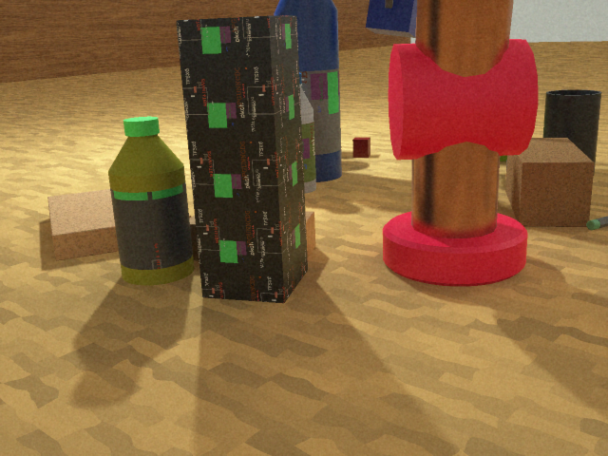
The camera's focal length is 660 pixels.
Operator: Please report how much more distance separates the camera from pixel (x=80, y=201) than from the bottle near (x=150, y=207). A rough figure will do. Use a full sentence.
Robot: Along the optical axis, pixel (x=80, y=201) is offset behind the bottle near (x=150, y=207) by 211 millimetres.
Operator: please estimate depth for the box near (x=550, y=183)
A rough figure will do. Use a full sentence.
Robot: Along the camera's viewing axis, the box near (x=550, y=183) is 685 millimetres out.
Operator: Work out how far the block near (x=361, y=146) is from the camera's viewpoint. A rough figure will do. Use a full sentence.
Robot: In camera coordinates, the block near (x=361, y=146) has a depth of 1086 millimetres.
